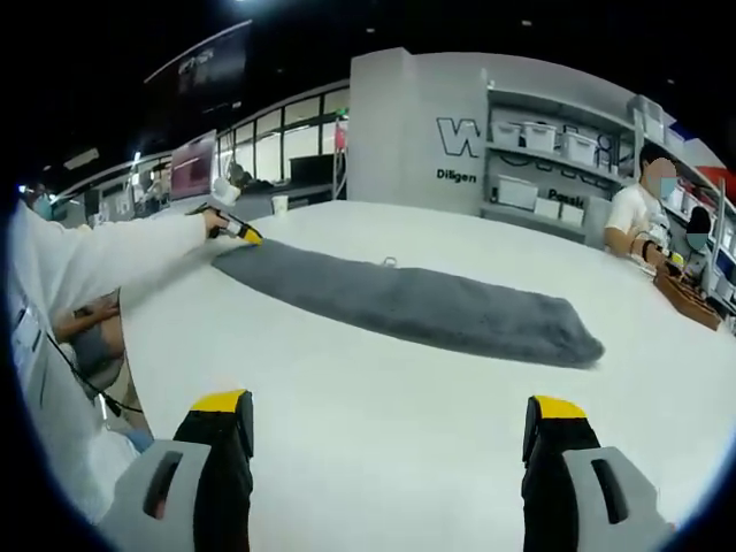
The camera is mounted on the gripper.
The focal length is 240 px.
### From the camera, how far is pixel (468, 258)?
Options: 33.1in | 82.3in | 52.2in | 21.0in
21.0in

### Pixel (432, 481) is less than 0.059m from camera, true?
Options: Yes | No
No

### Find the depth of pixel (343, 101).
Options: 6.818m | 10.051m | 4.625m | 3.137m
3.137m

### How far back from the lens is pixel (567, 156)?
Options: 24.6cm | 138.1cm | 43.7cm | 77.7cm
138.1cm

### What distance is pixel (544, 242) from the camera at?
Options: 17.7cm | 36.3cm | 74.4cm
74.4cm

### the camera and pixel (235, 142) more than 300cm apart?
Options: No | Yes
Yes

